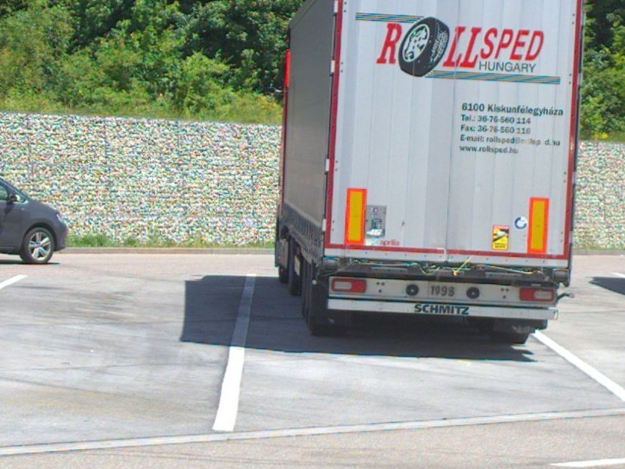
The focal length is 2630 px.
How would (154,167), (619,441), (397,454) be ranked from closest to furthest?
(397,454), (619,441), (154,167)

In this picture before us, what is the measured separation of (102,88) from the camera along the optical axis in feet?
183

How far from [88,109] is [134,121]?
4.47 ft

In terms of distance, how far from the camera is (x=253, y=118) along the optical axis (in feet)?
183

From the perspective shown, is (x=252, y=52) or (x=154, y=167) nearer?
(x=154, y=167)

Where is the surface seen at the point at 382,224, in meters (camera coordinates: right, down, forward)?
(0.71, -0.10, 26.67)

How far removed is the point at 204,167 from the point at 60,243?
33.6ft

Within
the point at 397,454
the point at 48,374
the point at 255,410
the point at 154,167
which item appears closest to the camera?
the point at 397,454

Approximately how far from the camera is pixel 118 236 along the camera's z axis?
51462mm

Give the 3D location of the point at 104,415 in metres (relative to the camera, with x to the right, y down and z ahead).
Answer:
(-1.56, 1.34, 19.65)

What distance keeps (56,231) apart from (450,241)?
18.6m

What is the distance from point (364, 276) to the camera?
93.9 ft

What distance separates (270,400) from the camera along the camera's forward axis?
70.6ft

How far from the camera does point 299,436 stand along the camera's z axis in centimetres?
1896

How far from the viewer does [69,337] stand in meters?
27.3

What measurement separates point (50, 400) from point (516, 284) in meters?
9.10

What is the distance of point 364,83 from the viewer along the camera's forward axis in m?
29.1

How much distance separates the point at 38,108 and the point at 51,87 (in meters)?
2.29

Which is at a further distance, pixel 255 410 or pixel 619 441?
pixel 255 410

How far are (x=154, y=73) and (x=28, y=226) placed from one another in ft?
44.4

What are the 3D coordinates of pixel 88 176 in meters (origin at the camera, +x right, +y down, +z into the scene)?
(-4.44, -1.15, 52.27)

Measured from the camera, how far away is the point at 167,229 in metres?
53.6

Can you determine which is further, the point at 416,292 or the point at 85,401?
the point at 416,292
